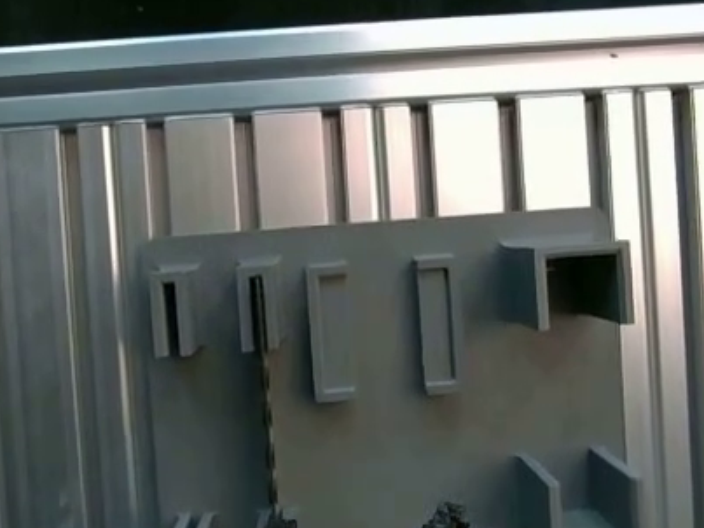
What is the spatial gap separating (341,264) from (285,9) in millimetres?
905

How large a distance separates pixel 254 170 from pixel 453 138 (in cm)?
9.1

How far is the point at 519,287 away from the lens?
295 mm

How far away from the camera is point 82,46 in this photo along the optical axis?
0.304 m

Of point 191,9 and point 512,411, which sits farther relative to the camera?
point 191,9

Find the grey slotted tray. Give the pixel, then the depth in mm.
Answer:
(488,416), 314 mm

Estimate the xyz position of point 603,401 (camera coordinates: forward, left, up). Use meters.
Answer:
(0.317, -0.112, -0.061)

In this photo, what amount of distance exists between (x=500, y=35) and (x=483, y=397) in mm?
162

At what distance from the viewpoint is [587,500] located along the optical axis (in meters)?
0.316

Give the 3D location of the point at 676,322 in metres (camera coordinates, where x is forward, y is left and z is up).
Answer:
(0.323, -0.147, -0.026)

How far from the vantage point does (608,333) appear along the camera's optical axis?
0.317m

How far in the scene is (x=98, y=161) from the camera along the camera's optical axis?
12.06 inches

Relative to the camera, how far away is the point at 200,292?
0.303 metres

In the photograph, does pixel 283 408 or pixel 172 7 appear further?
pixel 172 7

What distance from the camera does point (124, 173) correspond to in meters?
0.307

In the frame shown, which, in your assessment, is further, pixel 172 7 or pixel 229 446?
pixel 172 7

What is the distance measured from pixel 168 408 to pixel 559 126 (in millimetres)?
217

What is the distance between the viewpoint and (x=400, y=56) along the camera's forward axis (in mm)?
313
